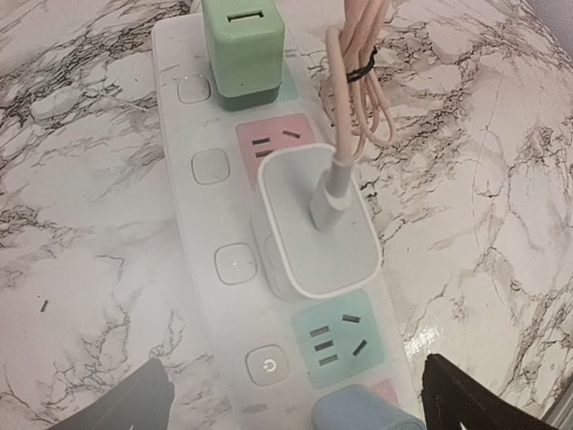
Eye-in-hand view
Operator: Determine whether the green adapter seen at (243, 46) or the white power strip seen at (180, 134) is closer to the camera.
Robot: The green adapter sits closer.
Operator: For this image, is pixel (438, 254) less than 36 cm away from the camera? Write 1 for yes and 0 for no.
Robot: 1
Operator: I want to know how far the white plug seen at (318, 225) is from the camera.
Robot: The camera is 7.8 cm from the white plug seen at (318, 225).
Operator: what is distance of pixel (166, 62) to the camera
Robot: About 12.9 cm.
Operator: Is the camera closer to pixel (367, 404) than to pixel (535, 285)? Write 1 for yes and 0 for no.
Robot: 1
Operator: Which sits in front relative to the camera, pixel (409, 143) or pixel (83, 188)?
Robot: Pixel (83, 188) sits closer.
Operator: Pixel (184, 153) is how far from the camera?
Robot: Approximately 12.0 cm.
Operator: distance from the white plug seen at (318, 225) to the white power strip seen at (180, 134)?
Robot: ~8.1 cm
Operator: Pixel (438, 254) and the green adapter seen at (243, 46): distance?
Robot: Approximately 15.2 cm.
